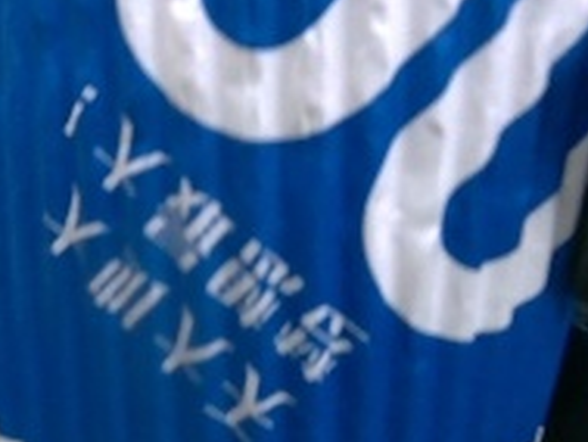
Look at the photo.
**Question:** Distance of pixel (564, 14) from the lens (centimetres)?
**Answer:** ~5.2 centimetres.

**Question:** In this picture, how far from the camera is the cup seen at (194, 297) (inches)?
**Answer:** ~2.1 inches.

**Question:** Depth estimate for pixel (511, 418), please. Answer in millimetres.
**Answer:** ~65 millimetres.

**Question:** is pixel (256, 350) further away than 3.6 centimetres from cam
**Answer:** Yes.

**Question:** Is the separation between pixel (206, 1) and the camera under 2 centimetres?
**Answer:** No.

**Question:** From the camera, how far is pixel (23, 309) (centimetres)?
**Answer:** ~5.5 centimetres.

